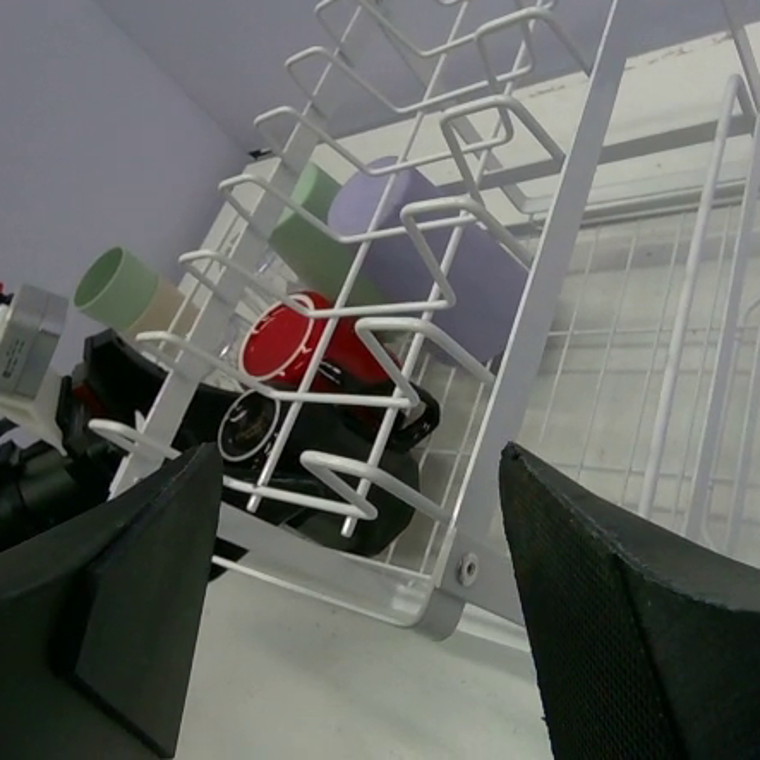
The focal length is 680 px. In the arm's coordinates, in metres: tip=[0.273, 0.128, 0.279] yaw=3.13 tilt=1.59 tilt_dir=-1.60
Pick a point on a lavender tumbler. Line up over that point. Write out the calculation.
Lavender tumbler: at (484, 275)
Spot straight below the gripper: (712, 697)
Offset right in the picture ≈ -0.033 m
Offset up in the picture ≈ 0.221 m
Picture right, in the arm's axes = (cos(yaw), sin(yaw)) = (cos(3.13), sin(3.13)) = (-1.000, 0.012)
Picture up, in the arm's axes = (-sin(yaw), cos(yaw)) = (-0.012, -1.000)
Move = offset right × picture right + offset up × picture up = -0.033 × (-1.000, 0.012) + 0.221 × (-0.012, -1.000) = (0.030, -0.221) m
Target = tip + move = (0.273, 0.128) + (0.030, -0.221) = (0.303, -0.093) m
Distance to move = √(0.030² + (-0.221)²) = 0.223 m
Lined up before the move (within 0.02 m)? 0.223 ≥ 0.02, so no
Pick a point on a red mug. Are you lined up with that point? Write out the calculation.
Red mug: at (278, 347)
Spot straight below the gripper: (712, 697)
Offset right in the picture ≈ -0.166 m
Offset up in the picture ≈ 0.210 m
Picture right, in the arm's axes = (cos(yaw), sin(yaw)) = (cos(3.13), sin(3.13)) = (-1.000, 0.012)
Picture up, in the arm's axes = (-sin(yaw), cos(yaw)) = (-0.012, -1.000)
Move = offset right × picture right + offset up × picture up = -0.166 × (-1.000, 0.012) + 0.210 × (-0.012, -1.000) = (0.163, -0.212) m
Target = tip + move = (0.273, 0.128) + (0.163, -0.212) = (0.436, -0.084) m
Distance to move = √(0.163² + (-0.212)²) = 0.267 m
Lined up (within 0.02 m)? 0.267 ≥ 0.02, so no
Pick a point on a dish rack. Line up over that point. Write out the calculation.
Dish rack: at (627, 374)
Spot straight below the gripper: (712, 697)
Offset right in the picture ≈ 0.010 m (as if seen from straight overhead; perspective puts the point's pixel left of the landing spot)
Offset up in the picture ≈ 0.185 m
Picture right, in the arm's axes = (cos(yaw), sin(yaw)) = (cos(3.13), sin(3.13)) = (-1.000, 0.012)
Picture up, in the arm's axes = (-sin(yaw), cos(yaw)) = (-0.012, -1.000)
Move = offset right × picture right + offset up × picture up = 0.010 × (-1.000, 0.012) + 0.185 × (-0.012, -1.000) = (-0.012, -0.185) m
Target = tip + move = (0.273, 0.128) + (-0.012, -0.185) = (0.261, -0.057) m
Distance to move = √((-0.012)² + (-0.185)²) = 0.185 m
Lined up before the move (within 0.02 m)? 0.185 ≥ 0.02, so no
